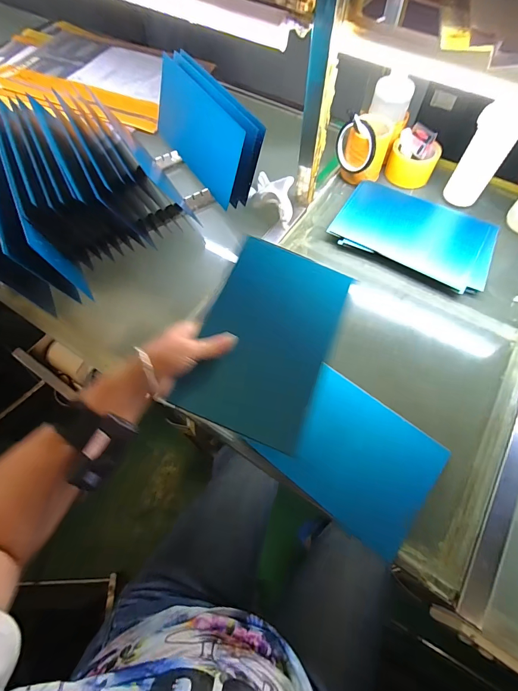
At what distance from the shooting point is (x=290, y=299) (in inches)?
18.00

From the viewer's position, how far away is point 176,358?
380 millimetres

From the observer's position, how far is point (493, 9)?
2.332 feet

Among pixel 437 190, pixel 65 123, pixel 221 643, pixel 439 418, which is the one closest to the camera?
pixel 221 643

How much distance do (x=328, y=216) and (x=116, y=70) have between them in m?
0.77

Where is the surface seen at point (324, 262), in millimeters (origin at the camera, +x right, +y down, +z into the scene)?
(124, -157, 636)

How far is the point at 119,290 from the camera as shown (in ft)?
1.97

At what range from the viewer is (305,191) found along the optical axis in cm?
65.3

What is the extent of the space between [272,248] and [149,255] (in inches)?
10.86

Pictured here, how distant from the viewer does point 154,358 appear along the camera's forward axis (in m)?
0.37

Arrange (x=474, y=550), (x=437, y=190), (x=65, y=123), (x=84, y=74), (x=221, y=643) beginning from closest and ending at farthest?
1. (x=221, y=643)
2. (x=474, y=550)
3. (x=65, y=123)
4. (x=437, y=190)
5. (x=84, y=74)

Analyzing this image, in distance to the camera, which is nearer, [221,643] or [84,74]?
[221,643]

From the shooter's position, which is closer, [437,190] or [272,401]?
[272,401]

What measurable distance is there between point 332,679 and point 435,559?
8.03 inches

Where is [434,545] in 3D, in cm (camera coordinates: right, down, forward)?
(22.4, 25.5, 42.7)

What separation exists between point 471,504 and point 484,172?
0.58 meters

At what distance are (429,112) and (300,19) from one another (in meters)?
0.33

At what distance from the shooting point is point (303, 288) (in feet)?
1.51

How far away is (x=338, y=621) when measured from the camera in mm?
464

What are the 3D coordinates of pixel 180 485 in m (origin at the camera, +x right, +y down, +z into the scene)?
(-0.265, 0.473, 1.133)

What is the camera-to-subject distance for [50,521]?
0.32 meters

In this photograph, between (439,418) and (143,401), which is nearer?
(143,401)

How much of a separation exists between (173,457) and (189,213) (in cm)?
80.6
